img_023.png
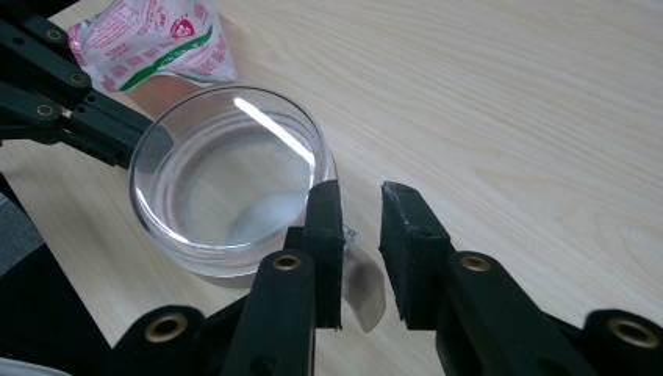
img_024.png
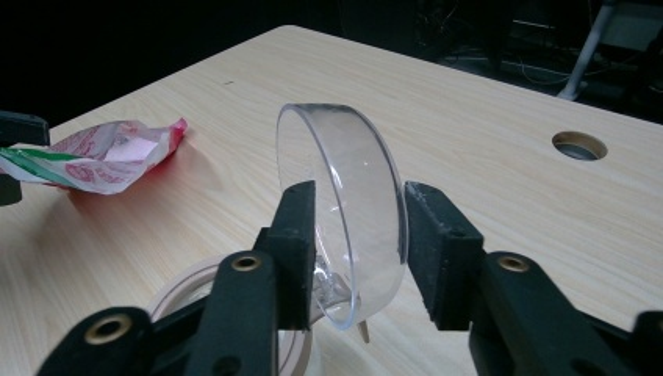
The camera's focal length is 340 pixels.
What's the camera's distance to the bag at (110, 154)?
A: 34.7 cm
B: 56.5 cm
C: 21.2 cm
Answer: A
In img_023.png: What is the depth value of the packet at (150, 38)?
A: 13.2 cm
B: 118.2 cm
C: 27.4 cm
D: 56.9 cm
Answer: C
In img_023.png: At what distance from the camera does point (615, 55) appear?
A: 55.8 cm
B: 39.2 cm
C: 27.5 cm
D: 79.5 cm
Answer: C
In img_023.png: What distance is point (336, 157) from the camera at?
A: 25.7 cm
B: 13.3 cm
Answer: A
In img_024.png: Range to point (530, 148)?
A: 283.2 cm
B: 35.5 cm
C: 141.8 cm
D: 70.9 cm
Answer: B
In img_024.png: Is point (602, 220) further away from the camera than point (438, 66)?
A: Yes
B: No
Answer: B
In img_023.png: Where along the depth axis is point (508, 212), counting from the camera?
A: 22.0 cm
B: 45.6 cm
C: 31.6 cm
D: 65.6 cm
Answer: A
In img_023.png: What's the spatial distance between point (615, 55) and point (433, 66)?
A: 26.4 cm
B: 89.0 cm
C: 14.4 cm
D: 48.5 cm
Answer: C
